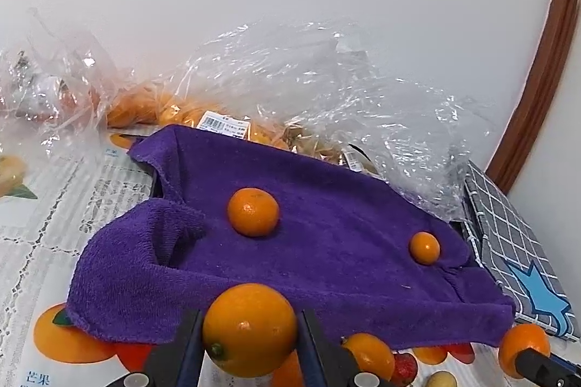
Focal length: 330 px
Pick the nearer of the purple cloth and the small orange seen at x=250, y=325. Answer in JSON. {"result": "small orange"}
Jaw opening for the small orange seen at x=250, y=325? Give it in m. Answer in JSON. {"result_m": 0.032}
